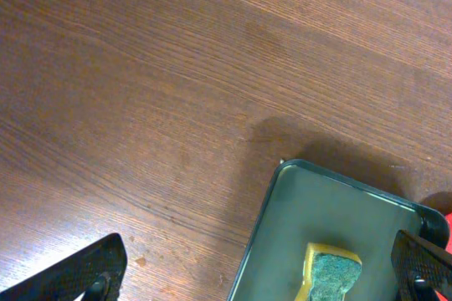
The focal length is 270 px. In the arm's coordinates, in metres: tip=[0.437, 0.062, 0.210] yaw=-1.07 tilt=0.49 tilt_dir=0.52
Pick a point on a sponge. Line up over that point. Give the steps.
Sponge: pixel (331, 264)
Spot straight below the gripper: (262, 187)
Offset right in the picture ≈ 0.073 m
Offset up in the picture ≈ -0.077 m
Picture right, in the arm's axes = (cos(yaw), sin(yaw)) = (cos(-1.07), sin(-1.07)) = (0.480, -0.877)
Picture up, in the arm's axes = (-sin(yaw), cos(yaw)) = (0.877, 0.480)
Move = offset right × picture right + offset up × picture up = 0.073 × (0.480, -0.877) + (-0.077) × (0.877, 0.480) = (-0.032, -0.101) m
Target = tip + move = (0.437, 0.062) + (-0.032, -0.101) = (0.405, -0.039) m
Distance to move = √((-0.032)² + (-0.101)²) = 0.106 m
Lined up before the move (within 0.02 m)? 0.106 ≥ 0.02, so no
